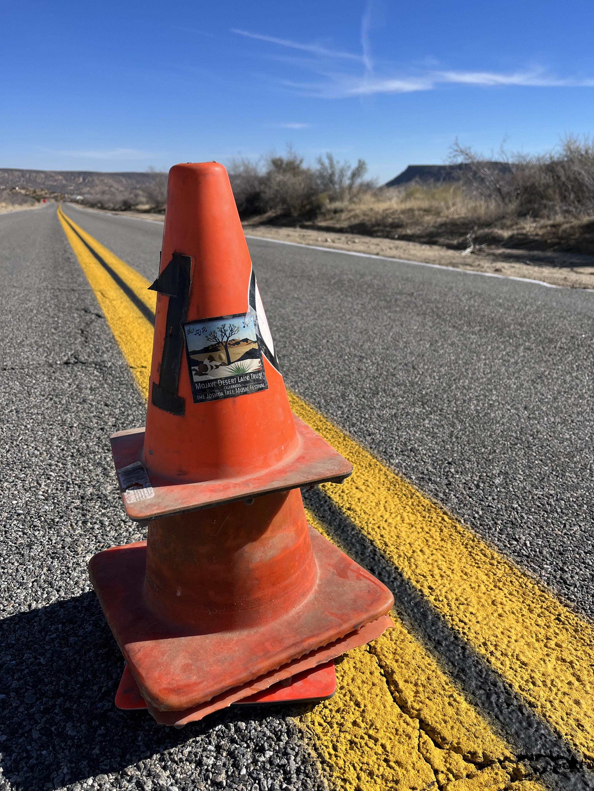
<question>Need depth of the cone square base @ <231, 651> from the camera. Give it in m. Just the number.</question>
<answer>0.866</answer>
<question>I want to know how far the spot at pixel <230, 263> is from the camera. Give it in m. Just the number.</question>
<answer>0.910</answer>
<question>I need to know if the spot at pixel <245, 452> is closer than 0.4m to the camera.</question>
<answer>no</answer>
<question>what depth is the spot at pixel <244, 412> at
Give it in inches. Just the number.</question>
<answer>35.9</answer>
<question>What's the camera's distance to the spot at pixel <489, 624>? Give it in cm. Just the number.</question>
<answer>93.9</answer>
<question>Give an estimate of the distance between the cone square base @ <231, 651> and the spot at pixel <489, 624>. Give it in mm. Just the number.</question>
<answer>325</answer>
